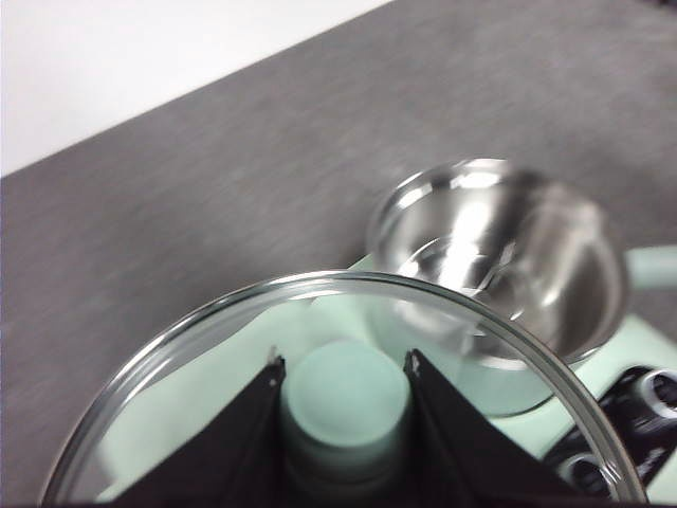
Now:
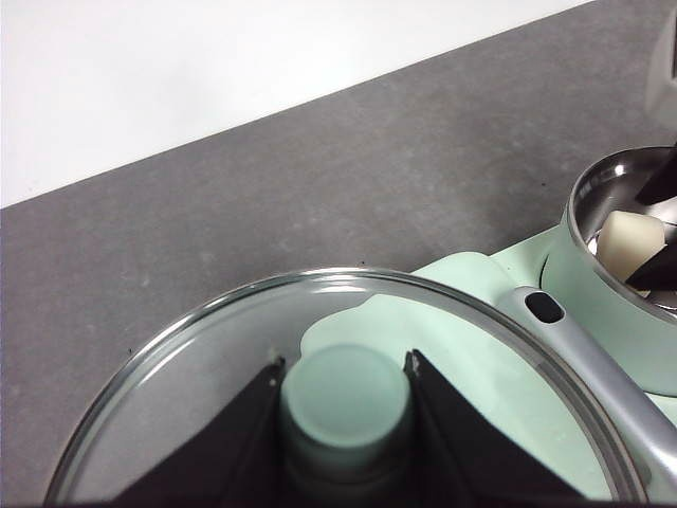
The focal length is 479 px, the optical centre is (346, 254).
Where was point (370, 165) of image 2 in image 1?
[197, 192]
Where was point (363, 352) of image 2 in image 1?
moved
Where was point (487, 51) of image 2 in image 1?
[314, 51]
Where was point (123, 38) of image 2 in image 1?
out of view
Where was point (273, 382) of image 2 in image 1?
on the gripper
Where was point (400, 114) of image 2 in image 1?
[226, 130]
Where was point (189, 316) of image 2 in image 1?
moved
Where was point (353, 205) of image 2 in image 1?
[179, 242]
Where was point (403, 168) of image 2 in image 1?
[233, 192]
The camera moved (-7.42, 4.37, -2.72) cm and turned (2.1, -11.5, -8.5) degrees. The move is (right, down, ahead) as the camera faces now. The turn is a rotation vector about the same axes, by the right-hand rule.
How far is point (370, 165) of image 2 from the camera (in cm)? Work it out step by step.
Same point in image 1: (197, 192)
Lens distortion: small
Corrected for the turn = (197, 192) rotated by (-2.1, 11.5, 8.5) degrees = (307, 198)
Shift in x = 307 − 370 = -63 px
Pixels from centre = 307 − 346 = -39 px
Depth = (focal length × move right − pixels from centre × move ahead) / shift = (479 × (-7.42) − (-39) × (-2.72)) / (-63) = (-3554.18 − 106.08) / (-63) = -3660.26 / (-63) = 58.1 cm
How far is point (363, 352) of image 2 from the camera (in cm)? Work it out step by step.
Same point in image 1: it moved, so can't triangulate
Depth ≈ 9.3 cm
